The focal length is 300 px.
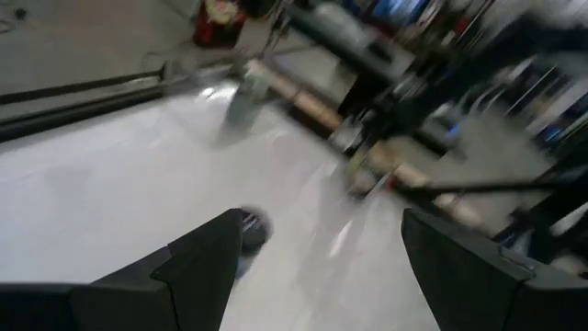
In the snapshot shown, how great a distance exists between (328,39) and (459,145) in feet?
1.915

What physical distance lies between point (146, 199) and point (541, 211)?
72.5 centimetres

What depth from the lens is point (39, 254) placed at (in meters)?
0.278

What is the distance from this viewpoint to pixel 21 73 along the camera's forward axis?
1.666 metres

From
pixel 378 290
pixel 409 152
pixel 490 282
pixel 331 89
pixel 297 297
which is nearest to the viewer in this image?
pixel 490 282

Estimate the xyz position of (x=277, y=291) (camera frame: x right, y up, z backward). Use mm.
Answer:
(-24, -150, -364)

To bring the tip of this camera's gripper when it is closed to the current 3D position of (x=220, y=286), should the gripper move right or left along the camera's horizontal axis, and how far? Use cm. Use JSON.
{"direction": "left", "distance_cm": 3.2}

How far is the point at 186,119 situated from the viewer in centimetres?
52.8

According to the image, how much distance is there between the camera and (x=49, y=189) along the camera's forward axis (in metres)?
0.326

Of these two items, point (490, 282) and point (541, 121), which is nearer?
point (490, 282)

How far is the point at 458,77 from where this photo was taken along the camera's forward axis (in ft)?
1.748

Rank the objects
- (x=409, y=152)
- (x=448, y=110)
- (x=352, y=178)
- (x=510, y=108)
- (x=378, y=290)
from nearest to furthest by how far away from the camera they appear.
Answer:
(x=378, y=290) < (x=352, y=178) < (x=409, y=152) < (x=448, y=110) < (x=510, y=108)

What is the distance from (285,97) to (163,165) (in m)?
0.411

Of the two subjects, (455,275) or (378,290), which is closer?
(455,275)

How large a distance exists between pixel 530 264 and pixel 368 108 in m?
1.023

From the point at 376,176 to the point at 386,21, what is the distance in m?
0.819

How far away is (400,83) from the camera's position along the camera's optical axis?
1.043m

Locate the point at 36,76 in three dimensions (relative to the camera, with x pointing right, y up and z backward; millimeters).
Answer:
(-1500, 527, -1697)

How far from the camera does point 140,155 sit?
0.420 meters

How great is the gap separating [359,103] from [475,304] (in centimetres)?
103.0

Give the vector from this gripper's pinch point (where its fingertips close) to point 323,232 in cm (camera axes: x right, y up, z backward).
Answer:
(3.4, -8.4, -37.2)

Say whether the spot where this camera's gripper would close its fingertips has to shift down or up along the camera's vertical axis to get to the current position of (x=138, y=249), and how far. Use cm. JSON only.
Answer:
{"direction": "down", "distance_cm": 7.0}

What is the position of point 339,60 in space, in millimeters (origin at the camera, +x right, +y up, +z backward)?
(146, 367, -1011)

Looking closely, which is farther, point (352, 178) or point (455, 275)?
point (352, 178)

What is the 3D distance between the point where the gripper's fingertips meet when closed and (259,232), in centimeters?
18.0

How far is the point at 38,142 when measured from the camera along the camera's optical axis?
0.361 metres

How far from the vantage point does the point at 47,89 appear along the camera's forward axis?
5.458 feet
